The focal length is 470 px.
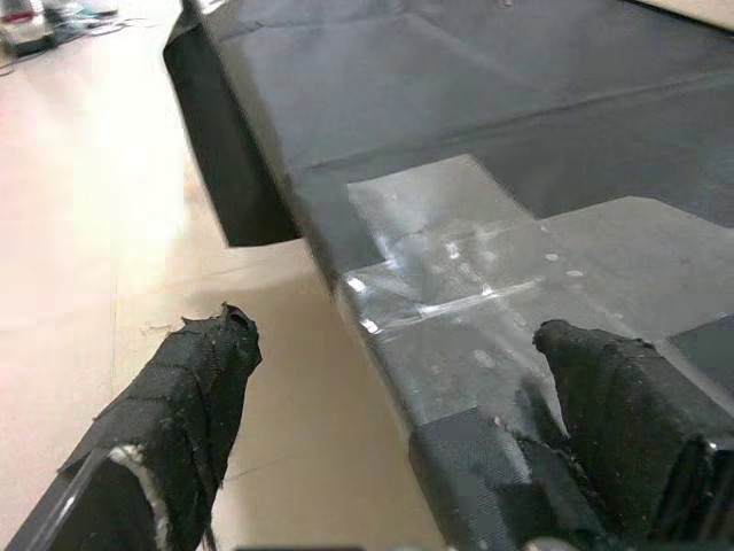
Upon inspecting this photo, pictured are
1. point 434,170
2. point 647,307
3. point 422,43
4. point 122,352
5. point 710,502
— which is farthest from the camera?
point 122,352

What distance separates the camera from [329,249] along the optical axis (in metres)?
0.177

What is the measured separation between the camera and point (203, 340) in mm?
85

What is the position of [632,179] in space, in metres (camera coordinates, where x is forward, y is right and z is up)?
(0.195, 0.110, 0.041)

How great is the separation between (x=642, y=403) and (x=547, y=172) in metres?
0.152

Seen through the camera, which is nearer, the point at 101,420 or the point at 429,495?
the point at 101,420

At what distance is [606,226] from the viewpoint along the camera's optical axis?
0.568 ft

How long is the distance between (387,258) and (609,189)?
3.91 inches

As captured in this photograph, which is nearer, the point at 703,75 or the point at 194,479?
the point at 194,479

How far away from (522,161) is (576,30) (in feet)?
0.566

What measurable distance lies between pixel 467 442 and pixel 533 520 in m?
0.026

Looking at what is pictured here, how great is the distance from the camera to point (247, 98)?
0.284 meters

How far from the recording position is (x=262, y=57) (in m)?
0.320

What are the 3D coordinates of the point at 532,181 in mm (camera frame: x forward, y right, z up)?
(200, 70, 41)

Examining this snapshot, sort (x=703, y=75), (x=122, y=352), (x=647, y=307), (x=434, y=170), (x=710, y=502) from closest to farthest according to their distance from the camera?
(x=710, y=502) < (x=647, y=307) < (x=434, y=170) < (x=703, y=75) < (x=122, y=352)

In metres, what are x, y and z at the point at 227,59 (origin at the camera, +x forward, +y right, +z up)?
(0.329, -0.102, 0.155)

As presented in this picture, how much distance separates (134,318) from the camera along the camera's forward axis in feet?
3.560

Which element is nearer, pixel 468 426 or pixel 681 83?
pixel 468 426

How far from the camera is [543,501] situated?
0.289 feet

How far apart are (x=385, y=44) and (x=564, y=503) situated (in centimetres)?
31.4

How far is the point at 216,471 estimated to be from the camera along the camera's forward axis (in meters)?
0.079

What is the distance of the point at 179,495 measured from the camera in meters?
0.068

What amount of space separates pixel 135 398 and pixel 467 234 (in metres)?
0.134
